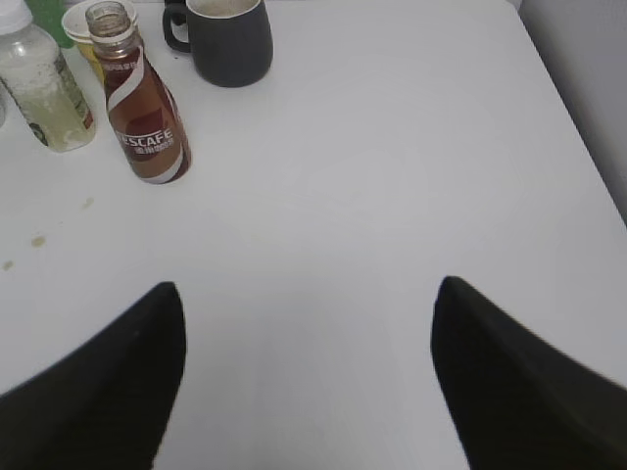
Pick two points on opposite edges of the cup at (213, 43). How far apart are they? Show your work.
Physical size ≈ 11.9 cm
Opposite edges: (168, 43), (271, 43)
Size in the image = 271 - 168 = 103 px
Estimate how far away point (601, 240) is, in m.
0.406
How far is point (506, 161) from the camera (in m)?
0.458
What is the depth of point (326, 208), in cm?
42.8
